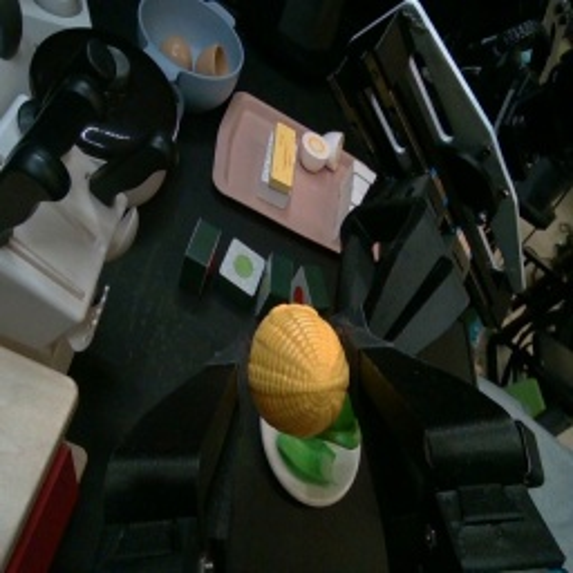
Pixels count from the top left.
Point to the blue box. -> I'd need a view that shows the blue box, and this one doesn't.
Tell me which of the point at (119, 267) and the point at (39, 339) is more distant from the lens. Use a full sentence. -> As for the point at (119, 267) and the point at (39, 339), the farther away is the point at (119, 267).
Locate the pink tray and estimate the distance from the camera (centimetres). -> (339, 207), 53 centimetres
